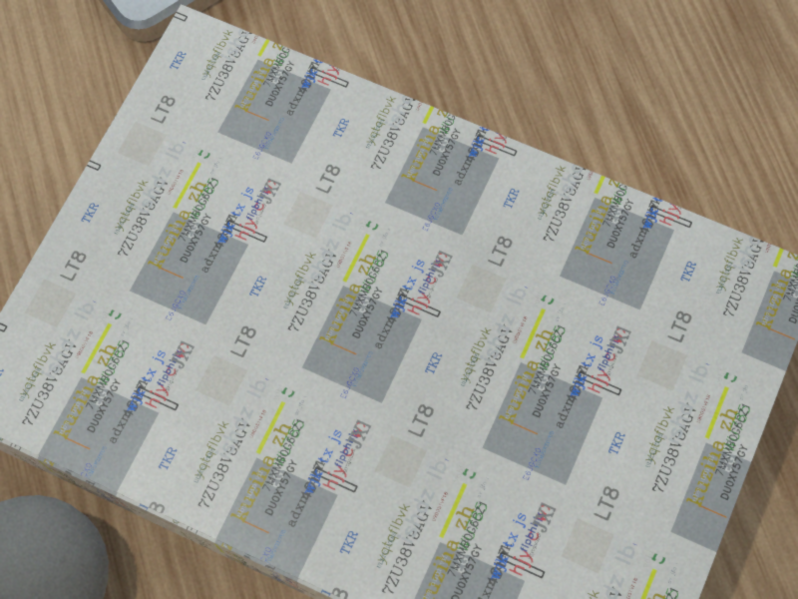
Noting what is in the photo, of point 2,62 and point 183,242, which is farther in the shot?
point 2,62

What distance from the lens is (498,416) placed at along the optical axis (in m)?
0.382

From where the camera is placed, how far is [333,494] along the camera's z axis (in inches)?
14.77

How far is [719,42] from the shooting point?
0.453 meters

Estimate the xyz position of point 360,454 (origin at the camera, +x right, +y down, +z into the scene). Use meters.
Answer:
(-0.011, 0.043, 0.379)

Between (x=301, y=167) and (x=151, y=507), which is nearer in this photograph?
(x=151, y=507)

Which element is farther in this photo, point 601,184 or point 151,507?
point 601,184

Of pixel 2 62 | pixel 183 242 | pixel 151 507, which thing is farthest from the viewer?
pixel 2 62

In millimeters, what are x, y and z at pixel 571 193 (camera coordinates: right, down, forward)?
(51, -32, 404)

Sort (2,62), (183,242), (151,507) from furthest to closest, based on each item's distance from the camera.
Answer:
(2,62) > (183,242) > (151,507)

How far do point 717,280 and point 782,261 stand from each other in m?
0.020

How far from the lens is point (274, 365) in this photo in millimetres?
388

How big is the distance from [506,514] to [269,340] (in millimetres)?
84

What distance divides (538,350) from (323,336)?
6.2 centimetres

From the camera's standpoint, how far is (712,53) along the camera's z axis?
0.452 meters

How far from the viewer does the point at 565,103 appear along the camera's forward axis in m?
0.447

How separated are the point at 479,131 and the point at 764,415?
119 millimetres

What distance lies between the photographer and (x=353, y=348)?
1.276 feet

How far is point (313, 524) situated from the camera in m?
0.372

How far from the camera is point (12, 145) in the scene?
445 millimetres

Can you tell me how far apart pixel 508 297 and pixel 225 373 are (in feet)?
0.277

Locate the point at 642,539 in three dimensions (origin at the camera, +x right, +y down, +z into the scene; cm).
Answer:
(6.7, 6.6, 37.0)
